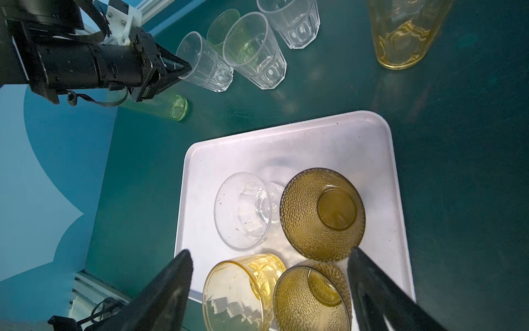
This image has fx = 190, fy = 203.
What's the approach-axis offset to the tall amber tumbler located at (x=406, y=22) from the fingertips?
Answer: Approximately 0.16 m.
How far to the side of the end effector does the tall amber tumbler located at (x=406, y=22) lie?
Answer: About 0.14 m right, I think.
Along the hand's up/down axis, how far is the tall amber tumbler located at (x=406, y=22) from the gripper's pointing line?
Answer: The tall amber tumbler located at (x=406, y=22) is 0.12 m up.
